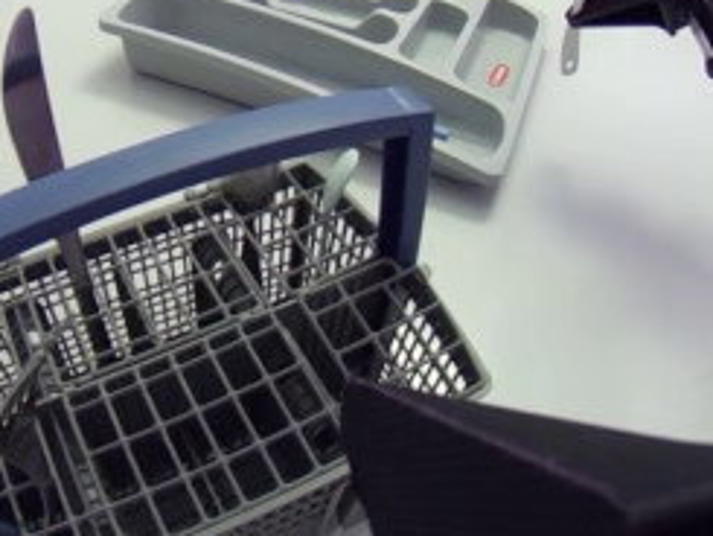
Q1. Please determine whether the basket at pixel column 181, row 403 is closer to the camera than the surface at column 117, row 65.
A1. Yes

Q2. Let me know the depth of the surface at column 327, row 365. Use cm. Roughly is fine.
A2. The camera is 26 centimeters from the surface at column 327, row 365.

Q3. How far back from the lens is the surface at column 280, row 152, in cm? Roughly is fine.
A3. Approximately 19 centimeters.

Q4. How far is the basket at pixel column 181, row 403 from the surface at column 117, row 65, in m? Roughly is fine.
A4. About 0.42 meters apart.

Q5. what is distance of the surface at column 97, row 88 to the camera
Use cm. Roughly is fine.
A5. Its depth is about 53 centimeters.

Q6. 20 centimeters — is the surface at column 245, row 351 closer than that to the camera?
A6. No

